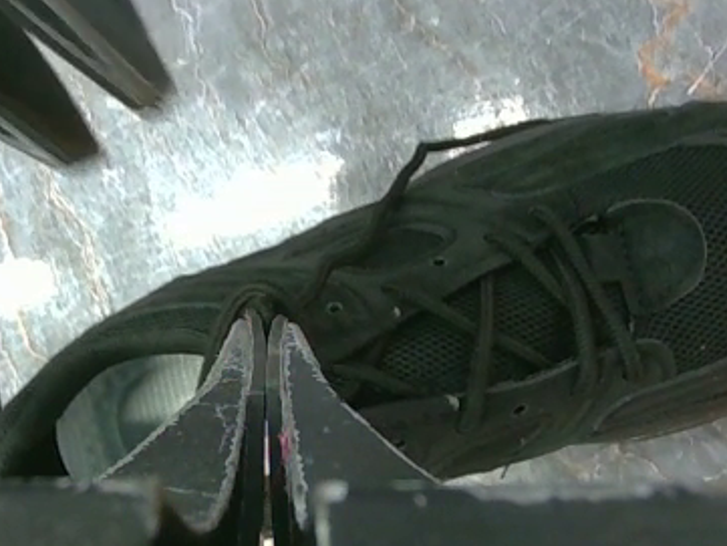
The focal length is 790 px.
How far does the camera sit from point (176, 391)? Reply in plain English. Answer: I'd say 26.5 cm.
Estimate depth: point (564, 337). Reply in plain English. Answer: Maybe 20.2 cm.
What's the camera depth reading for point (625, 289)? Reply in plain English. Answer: Somewhere near 20.8 cm.
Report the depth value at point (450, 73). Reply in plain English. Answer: Somewhere near 30.0 cm.
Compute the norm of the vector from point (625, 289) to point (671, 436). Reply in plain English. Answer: That's roughly 8.8 cm.
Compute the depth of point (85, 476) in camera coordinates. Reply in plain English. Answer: It's 26.1 cm away.
